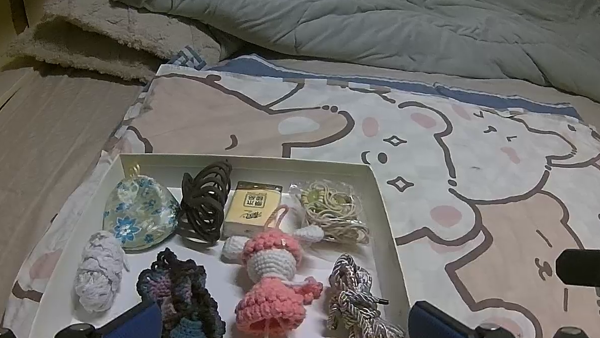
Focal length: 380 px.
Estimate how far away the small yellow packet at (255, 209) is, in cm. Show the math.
Actual size: about 5.1 cm
Opposite edges: (229, 206), (276, 212)
Apparent size = sqrt((276 - 229)^2 + (212 - 206)^2) = 47 px
Depth = focal length * actual size / apparent size = 380 * 5.1 / 47 = 41.2 cm
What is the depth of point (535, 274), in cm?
38.3
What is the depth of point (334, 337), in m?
0.327
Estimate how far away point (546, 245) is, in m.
0.418
